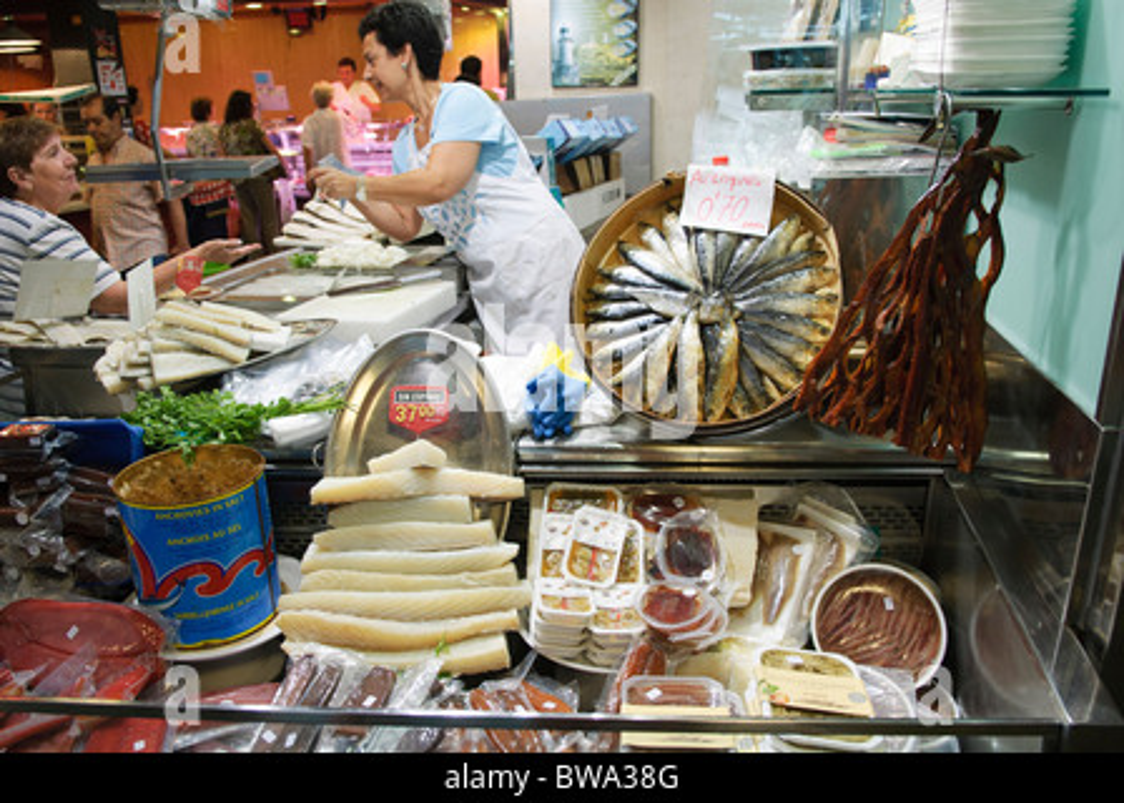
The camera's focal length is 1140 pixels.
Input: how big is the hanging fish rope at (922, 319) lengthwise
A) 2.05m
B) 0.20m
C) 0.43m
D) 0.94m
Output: C
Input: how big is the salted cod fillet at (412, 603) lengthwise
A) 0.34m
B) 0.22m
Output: A
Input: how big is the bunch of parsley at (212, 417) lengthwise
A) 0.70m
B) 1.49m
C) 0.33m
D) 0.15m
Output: C
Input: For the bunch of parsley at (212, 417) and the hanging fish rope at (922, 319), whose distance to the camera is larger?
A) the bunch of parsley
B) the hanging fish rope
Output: A
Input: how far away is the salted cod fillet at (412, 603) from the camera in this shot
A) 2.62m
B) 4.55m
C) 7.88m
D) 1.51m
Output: D
